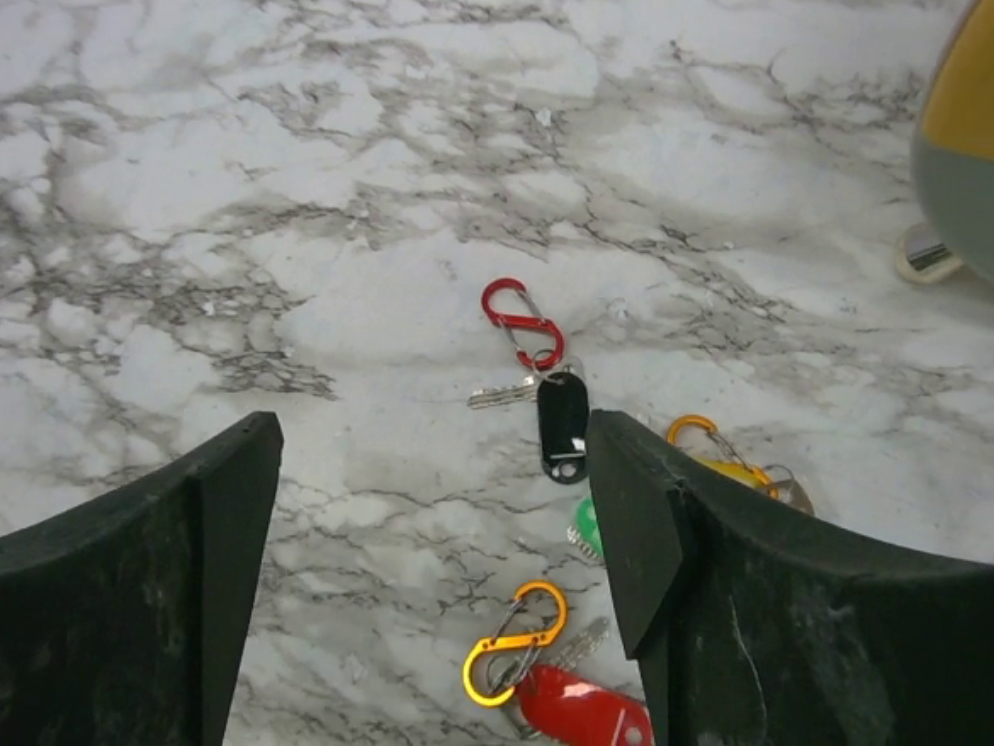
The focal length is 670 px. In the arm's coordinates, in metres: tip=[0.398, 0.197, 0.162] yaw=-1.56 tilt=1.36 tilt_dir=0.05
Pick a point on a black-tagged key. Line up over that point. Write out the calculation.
Black-tagged key: pixel (564, 393)
Where the gripper would land: (511, 541)
Gap right in the image ≈ 0.028 m
Gap up in the image ≈ 0.061 m
Image right, in the arm's axes = (cos(yaw), sin(yaw)) = (cos(-1.56), sin(-1.56)) = (0.011, -1.000)
Image up, in the arm's axes = (-sin(yaw), cos(yaw)) = (1.000, 0.011)
Move = gap right × image right + gap up × image up = 0.028 × (0.011, -1.000) + 0.061 × (1.000, 0.011) = (0.061, -0.027) m
Goal = tip + move = (0.398, 0.197) + (0.061, -0.027) = (0.459, 0.170) m
Distance to move = √(0.061² + (-0.027)²) = 0.067 m
Lined up before the move (within 0.02 m)? 0.067 ≥ 0.02, so no
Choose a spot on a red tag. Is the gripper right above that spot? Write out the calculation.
Red tag: pixel (580, 712)
Where the gripper would land: (511, 541)
Gap right in the image ≈ 0.023 m
Gap up in the image ≈ -0.062 m
Image right, in the arm's axes = (cos(yaw), sin(yaw)) = (cos(-1.56), sin(-1.56)) = (0.011, -1.000)
Image up, in the arm's axes = (-sin(yaw), cos(yaw)) = (1.000, 0.011)
Move = gap right × image right + gap up × image up = 0.023 × (0.011, -1.000) + (-0.062) × (1.000, 0.011) = (-0.062, -0.024) m
Goal = tip + move = (0.398, 0.197) + (-0.062, -0.024) = (0.336, 0.173) m
Distance to move = √((-0.062)² + (-0.024)²) = 0.066 m
Lined up (within 0.02 m)? 0.066 ≥ 0.02, so no
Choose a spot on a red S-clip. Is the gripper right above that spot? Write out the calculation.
Red S-clip: pixel (512, 322)
Where the gripper would land: (511, 541)
Gap right in the image ≈ 0.006 m
Gap up in the image ≈ 0.099 m
Image right, in the arm's axes = (cos(yaw), sin(yaw)) = (cos(-1.56), sin(-1.56)) = (0.011, -1.000)
Image up, in the arm's axes = (-sin(yaw), cos(yaw)) = (1.000, 0.011)
Move = gap right × image right + gap up × image up = 0.006 × (0.011, -1.000) + 0.099 × (1.000, 0.011) = (0.099, -0.005) m
Goal = tip + move = (0.398, 0.197) + (0.099, -0.005) = (0.497, 0.192) m
Distance to move = √(0.099² + (-0.005)²) = 0.099 m
Lined up (within 0.02 m)? 0.099 ≥ 0.02, so no
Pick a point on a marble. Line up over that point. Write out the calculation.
Marble: pixel (235, 167)
Where the gripper would land: (511, 541)
Gap right in the image ≈ -0.149 m
Gap up in the image ≈ 0.218 m
Image right, in the arm's axes = (cos(yaw), sin(yaw)) = (cos(-1.56), sin(-1.56)) = (0.011, -1.000)
Image up, in the arm's axes = (-sin(yaw), cos(yaw)) = (1.000, 0.011)
Move = gap right × image right + gap up × image up = -0.149 × (0.011, -1.000) + 0.218 × (1.000, 0.011) = (0.216, 0.151) m
Goal = tip + move = (0.398, 0.197) + (0.216, 0.151) = (0.614, 0.348) m
Distance to move = √(0.216² + 0.151²) = 0.264 m
Lined up before the move (within 0.02 m)? 0.264 ≥ 0.02, so no
